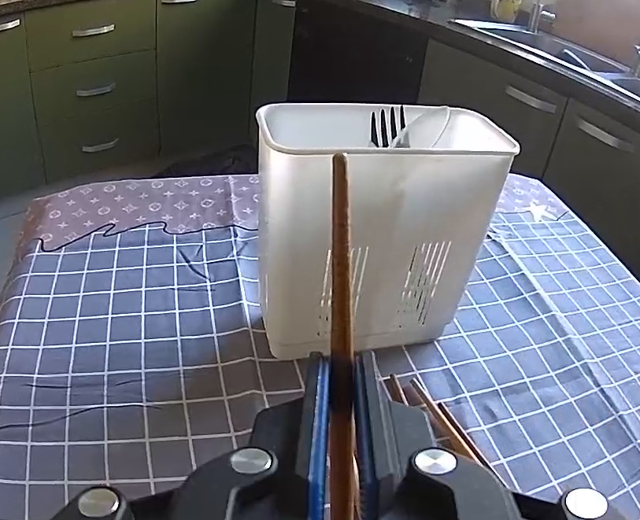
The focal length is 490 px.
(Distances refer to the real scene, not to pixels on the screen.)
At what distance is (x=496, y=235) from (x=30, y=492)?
462mm

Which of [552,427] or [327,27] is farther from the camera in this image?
[327,27]

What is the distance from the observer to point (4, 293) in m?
0.352

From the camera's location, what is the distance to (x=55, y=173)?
1625 millimetres

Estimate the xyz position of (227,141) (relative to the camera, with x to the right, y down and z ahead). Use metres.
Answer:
(-0.397, -0.504, 2.012)

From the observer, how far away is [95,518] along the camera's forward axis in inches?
2.46

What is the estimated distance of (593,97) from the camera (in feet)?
2.570

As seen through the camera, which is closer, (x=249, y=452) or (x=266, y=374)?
(x=249, y=452)

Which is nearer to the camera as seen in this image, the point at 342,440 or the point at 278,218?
the point at 342,440

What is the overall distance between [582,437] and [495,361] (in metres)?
0.089

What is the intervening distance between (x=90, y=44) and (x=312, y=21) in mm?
768

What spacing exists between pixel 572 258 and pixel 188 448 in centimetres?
41.0

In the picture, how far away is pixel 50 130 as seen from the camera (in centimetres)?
151.4

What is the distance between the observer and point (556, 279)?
0.429m

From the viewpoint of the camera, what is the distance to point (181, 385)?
30.1cm

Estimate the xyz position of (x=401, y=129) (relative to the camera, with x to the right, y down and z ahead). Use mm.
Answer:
(52, -83, 297)

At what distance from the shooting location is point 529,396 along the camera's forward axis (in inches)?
12.41
